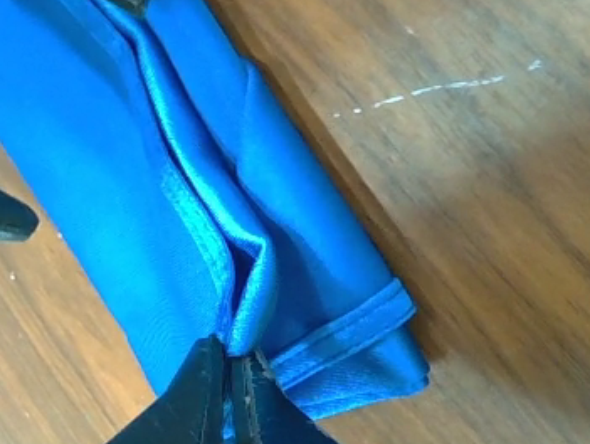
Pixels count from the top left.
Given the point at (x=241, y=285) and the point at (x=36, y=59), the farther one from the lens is the point at (x=36, y=59).
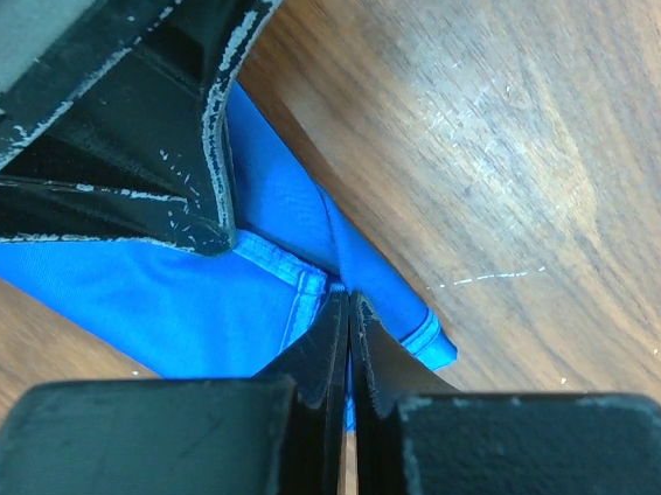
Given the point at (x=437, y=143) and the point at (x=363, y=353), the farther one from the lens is the point at (x=437, y=143).
